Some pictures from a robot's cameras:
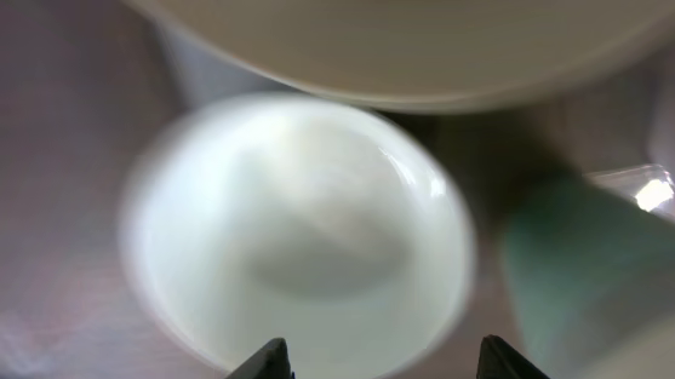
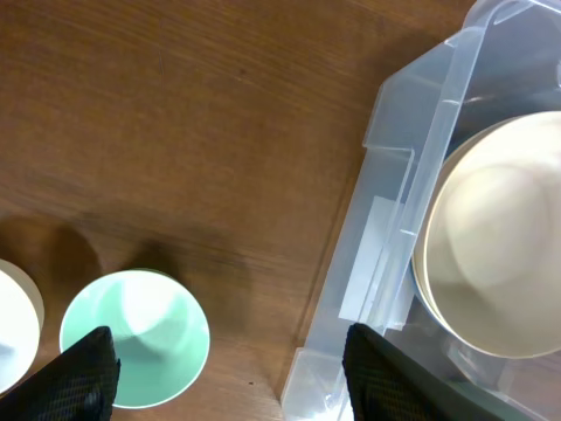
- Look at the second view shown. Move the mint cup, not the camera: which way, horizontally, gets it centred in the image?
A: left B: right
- B
